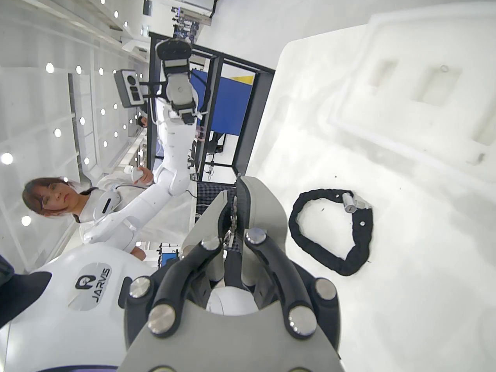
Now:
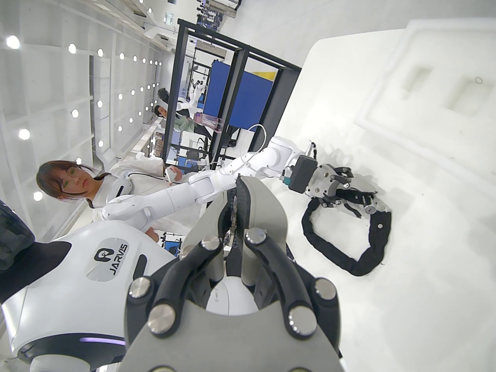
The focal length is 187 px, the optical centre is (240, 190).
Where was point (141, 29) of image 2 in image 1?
[118, 43]
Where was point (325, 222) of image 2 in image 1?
[310, 223]
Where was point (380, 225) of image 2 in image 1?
[362, 223]
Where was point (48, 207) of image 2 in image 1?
[37, 231]
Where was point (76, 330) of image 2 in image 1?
[64, 363]
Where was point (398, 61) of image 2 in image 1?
[364, 58]
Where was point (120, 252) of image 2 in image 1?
[103, 277]
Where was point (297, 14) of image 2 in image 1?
[270, 17]
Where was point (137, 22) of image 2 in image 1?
[114, 36]
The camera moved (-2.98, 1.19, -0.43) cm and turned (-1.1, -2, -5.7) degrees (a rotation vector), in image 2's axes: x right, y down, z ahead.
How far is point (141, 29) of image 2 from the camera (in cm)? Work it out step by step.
In image 1: (118, 43)
Lens distortion: too large to triangulate
Depth by eye ≈ 499.6 cm
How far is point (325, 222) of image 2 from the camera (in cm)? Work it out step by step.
In image 1: (310, 223)
Lens distortion: small
Corrected for the turn = (310, 223) rotated by (1.1, 2, 5.7) degrees = (314, 227)
Shift in x = 314 − 325 = -11 px
Pixels from centre = 314 − 240 = 74 px
Depth = (focal length × move right − pixels from centre × move ahead) ÷ shift = (187 × (-2.98) − 74 × (-0.43)) ÷ (-11) = (-557.26 − (-31.82)) ÷ (-11) = -525.44 ÷ (-11) = 47.8 cm
